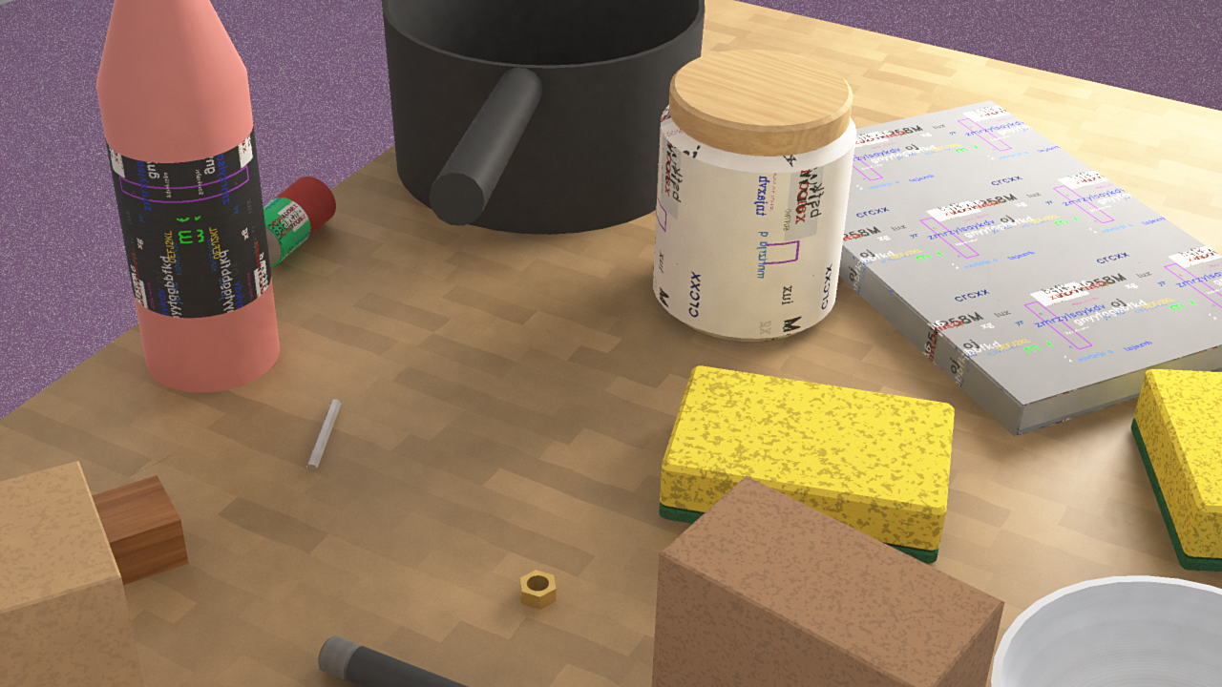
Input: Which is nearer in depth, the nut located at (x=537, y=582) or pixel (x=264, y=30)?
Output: The nut located at (x=537, y=582).
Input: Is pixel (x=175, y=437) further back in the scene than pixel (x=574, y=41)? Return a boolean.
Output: False
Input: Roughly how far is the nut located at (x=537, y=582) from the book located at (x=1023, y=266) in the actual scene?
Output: 31.3 centimetres.
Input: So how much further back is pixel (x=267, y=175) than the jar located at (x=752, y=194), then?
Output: 185.8 centimetres.
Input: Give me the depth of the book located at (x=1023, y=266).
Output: 76.5 centimetres.
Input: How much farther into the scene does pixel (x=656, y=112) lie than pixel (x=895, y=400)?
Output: 14.2 centimetres.
